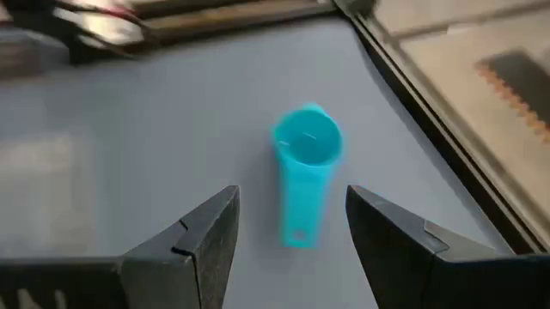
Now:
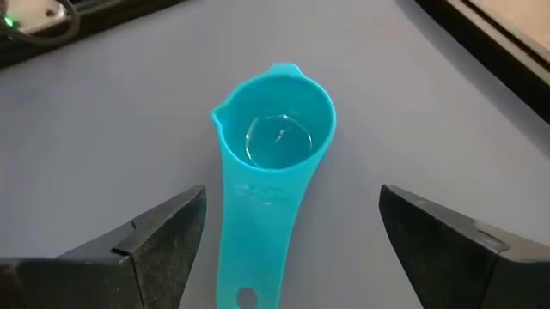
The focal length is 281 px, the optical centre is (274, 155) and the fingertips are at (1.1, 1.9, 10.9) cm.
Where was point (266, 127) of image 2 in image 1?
[300, 141]
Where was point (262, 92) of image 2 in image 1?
[300, 119]
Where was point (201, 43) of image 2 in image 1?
[243, 73]
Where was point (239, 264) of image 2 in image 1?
[298, 216]
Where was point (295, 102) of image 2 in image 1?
[317, 127]
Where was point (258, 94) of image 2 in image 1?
[298, 120]
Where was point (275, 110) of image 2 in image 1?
[305, 131]
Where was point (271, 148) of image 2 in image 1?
[304, 152]
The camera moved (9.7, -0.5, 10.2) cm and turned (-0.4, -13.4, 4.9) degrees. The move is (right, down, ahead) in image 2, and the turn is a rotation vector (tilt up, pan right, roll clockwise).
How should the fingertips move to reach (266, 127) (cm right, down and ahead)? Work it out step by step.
Match in image 1: (300, 141)
Lens distortion: small
Corrected for the turn = (300, 141) rotated by (0.4, 13.4, -4.9) degrees = (367, 133)
Parallax in x = 367 - 266 = 101 px
Pixels from centre = 367 - 274 = 93 px
Depth = (focal length * move right - pixels from centre * move ahead) / parallax = (281 * 9.7 - 93 * 10.2) / 101 = (2725.7 - 948.6) / 101 = 1777.1 / 101 = 17.6 cm
Right of the camera = (x - centre x) * depth / focal length = (266 - 274) * 17.6 / 281 = -0.5 cm
Down from the camera = (y - centre y) * depth / focal length = (127 - 155) * 17.6 / 281 = -1.8 cm
Offset = (right, down, depth) - fingertips = (-0.5, -1.8, 17.6) - (1.1, 1.9, 10.9) = (-1.6, -3.7, 6.7) cm
Between the fingers? no
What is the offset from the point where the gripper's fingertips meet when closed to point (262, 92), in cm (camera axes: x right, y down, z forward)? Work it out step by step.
Match in image 1: (300, 119)
Lens distortion: small
Corrected for the turn = (300, 119) rotated by (0.4, 13.4, -4.9) degrees = (365, 110)
Parallax in x = 365 - 262 = 103 px
Pixels from centre = 365 - 274 = 91 px
Depth = (focal length * move right - pixels from centre * move ahead) / parallax = (281 * 9.7 - 91 * 10.2) / 103 = (2725.7 - 928.2) / 103 = 1797.5 / 103 = 17.5 cm
Right of the camera = (x - centre x) * depth / focal length = (262 - 274) * 17.5 / 281 = -0.7 cm
Down from the camera = (y - centre y) * depth / focal length = (92 - 155) * 17.5 / 281 = -3.9 cm
Offset = (right, down, depth) - fingertips = (-0.7, -3.9, 17.5) - (1.1, 1.9, 10.9) = (-1.8, -5.8, 6.6) cm
Between the fingers? no
